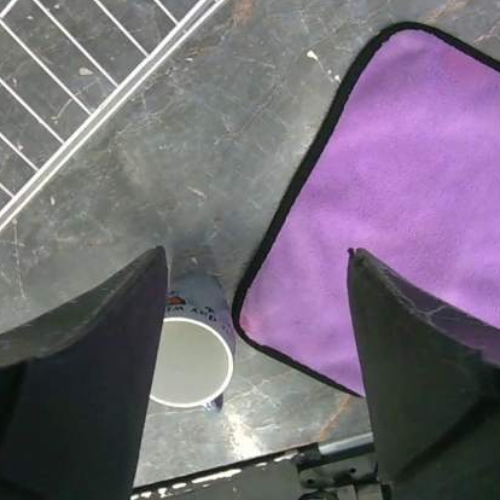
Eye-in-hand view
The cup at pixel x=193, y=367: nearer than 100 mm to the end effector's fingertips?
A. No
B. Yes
A
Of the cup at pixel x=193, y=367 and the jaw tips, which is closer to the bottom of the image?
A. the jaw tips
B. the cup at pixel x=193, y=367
B
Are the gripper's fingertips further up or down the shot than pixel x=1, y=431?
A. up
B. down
A
